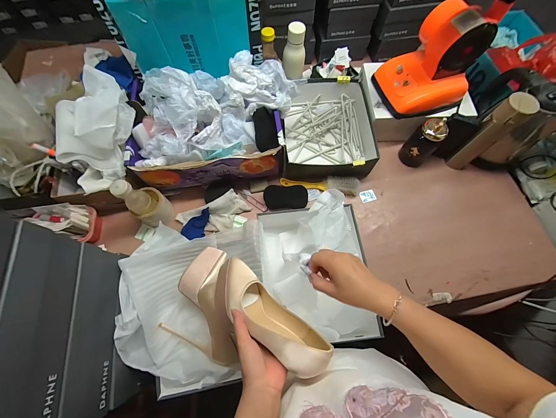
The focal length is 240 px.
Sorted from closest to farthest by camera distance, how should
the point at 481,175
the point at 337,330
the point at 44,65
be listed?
the point at 337,330 < the point at 481,175 < the point at 44,65

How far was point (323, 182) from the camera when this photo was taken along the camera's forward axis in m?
0.713

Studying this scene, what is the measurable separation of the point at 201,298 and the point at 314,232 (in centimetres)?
29.7

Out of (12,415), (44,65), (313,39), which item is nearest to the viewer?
(12,415)

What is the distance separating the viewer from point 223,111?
65.7 cm

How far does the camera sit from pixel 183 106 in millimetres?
590

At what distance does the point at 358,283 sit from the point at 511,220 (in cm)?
63.2

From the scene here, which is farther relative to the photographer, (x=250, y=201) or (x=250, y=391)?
(x=250, y=201)

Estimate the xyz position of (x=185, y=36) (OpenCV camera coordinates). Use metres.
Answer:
(-0.229, -0.428, 0.599)

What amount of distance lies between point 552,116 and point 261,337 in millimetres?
820

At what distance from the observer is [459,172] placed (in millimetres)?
761

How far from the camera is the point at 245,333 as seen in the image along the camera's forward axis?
1.238ft

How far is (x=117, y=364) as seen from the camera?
0.481 metres

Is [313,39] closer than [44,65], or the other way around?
[313,39]

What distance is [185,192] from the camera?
73.3cm

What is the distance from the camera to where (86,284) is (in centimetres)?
43.5

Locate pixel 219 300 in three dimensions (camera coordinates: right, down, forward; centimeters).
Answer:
(-11.6, 18.1, 47.9)

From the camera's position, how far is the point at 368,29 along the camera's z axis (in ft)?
2.681

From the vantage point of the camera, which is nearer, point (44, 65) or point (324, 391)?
point (324, 391)

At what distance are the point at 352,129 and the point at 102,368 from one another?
2.827 ft

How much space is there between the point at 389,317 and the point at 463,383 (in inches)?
4.32

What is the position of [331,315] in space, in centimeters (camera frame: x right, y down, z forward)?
(12.2, 24.4, 55.1)

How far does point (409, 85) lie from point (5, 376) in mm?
935
